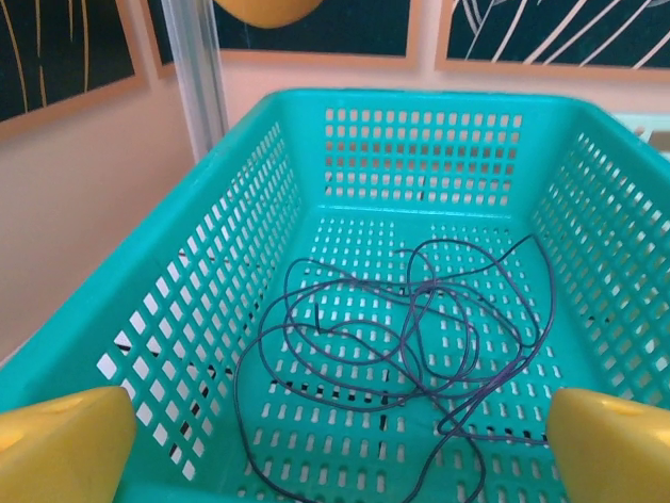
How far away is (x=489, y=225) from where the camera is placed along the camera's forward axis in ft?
1.224

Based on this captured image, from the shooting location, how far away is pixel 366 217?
38.3cm

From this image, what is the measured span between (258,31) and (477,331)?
1.307 ft

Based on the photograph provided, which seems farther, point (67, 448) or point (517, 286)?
point (517, 286)

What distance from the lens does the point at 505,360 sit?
250mm

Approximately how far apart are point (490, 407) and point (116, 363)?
0.183 metres

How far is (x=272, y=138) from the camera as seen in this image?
1.071ft

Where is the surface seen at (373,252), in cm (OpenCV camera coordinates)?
(3.1, 0.0, 34.0)

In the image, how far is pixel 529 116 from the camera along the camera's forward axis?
34.5 cm

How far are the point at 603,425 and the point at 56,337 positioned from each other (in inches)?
5.70

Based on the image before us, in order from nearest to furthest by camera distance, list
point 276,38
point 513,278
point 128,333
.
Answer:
point 128,333
point 513,278
point 276,38

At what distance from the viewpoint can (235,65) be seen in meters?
0.496

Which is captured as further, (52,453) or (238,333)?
(238,333)

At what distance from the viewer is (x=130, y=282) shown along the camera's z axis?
15.8 cm

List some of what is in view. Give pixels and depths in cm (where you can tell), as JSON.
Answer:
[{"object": "teal basket", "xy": [241, 242], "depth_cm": 25.6}, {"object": "dark purple-black cable", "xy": [415, 318]}]

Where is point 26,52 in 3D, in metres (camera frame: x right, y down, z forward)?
(-0.226, -0.145, 0.307)

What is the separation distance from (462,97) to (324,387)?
0.258 m

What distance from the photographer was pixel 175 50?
46.2 cm
